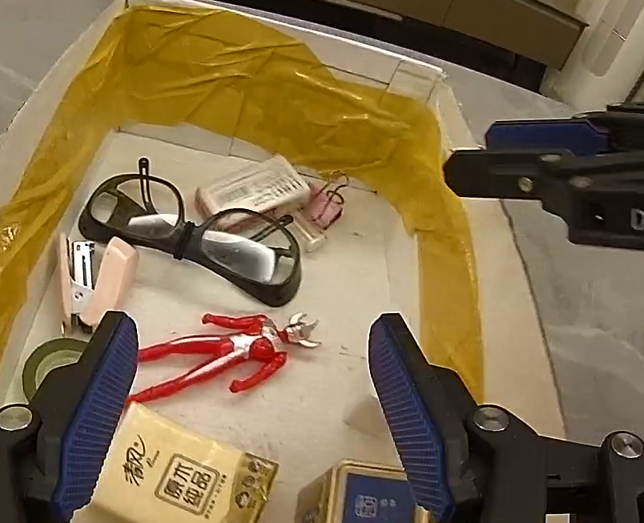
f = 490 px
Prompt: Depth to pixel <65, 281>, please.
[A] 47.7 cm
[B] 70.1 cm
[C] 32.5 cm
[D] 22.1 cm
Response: D

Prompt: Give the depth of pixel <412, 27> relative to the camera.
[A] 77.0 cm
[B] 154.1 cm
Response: B

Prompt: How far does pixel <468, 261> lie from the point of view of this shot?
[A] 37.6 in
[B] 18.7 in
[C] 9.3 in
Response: C

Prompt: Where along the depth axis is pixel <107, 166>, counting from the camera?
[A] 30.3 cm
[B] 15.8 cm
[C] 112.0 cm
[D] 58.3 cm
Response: A

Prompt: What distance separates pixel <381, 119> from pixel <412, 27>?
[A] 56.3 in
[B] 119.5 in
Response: A

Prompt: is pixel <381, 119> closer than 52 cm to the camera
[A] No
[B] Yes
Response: B

